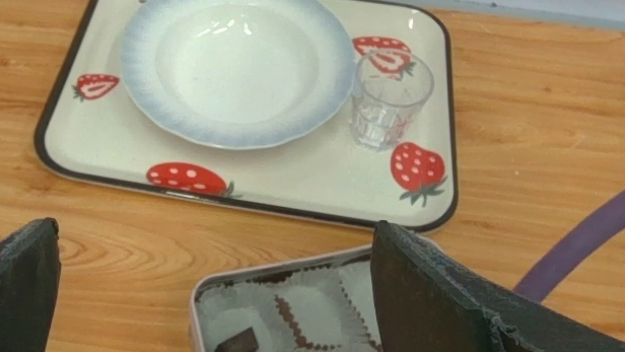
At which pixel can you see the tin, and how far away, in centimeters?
(212,296), 46.7 centimeters

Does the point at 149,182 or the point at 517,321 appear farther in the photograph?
the point at 149,182

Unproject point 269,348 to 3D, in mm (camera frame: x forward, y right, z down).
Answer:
(453, -31, 117)

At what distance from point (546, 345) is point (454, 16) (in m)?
0.665

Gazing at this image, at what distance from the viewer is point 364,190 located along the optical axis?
56.5 cm

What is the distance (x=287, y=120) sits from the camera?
566mm

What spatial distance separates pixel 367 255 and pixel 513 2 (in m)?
0.383

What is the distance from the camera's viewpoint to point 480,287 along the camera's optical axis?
10.8cm

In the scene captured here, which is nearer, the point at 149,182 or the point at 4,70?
the point at 149,182

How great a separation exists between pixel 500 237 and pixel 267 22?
283mm

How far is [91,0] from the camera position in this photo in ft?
2.069

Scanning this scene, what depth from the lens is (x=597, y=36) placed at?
0.727 m

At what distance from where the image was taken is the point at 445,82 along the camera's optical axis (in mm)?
642

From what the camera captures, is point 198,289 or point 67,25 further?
point 67,25

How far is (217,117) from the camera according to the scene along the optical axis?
0.567 meters

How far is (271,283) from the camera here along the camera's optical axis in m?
0.477

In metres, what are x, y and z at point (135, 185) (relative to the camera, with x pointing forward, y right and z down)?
(0.529, -0.146, 0.008)

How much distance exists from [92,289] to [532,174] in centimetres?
38.7
